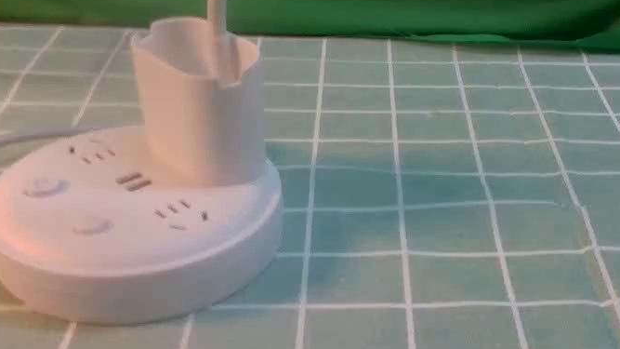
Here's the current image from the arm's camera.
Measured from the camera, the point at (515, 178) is 18.0 in away.
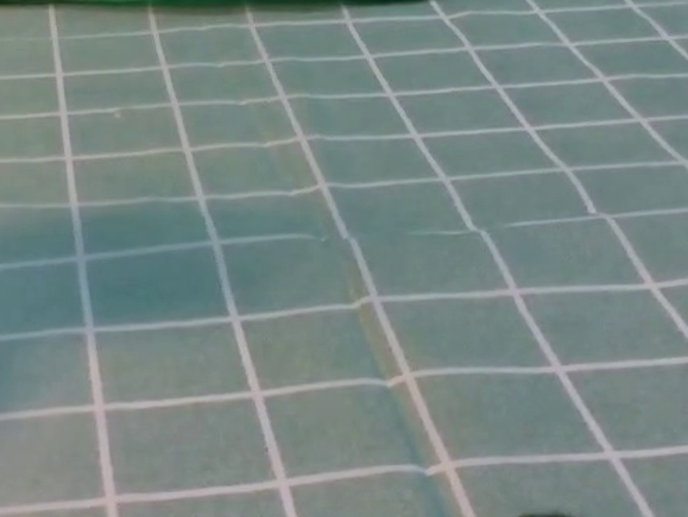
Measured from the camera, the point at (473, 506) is 13.6 in away.
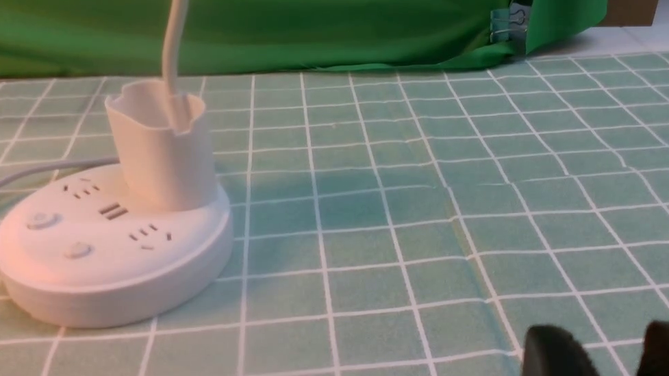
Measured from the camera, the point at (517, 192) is 17.1 in away.
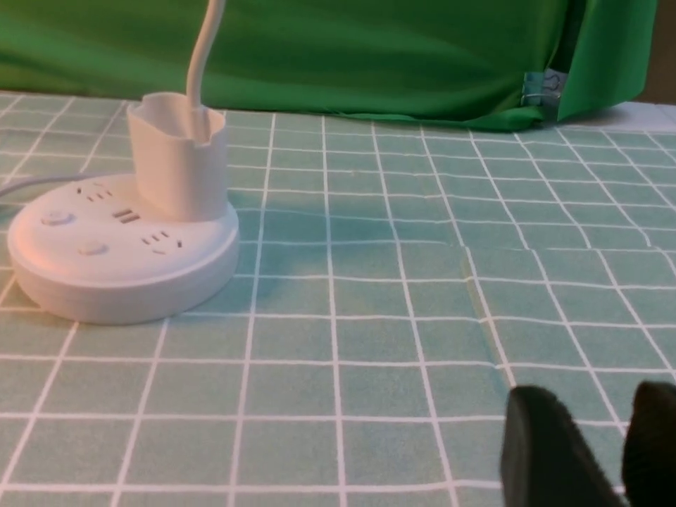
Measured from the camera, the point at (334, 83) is 24.0 in away.
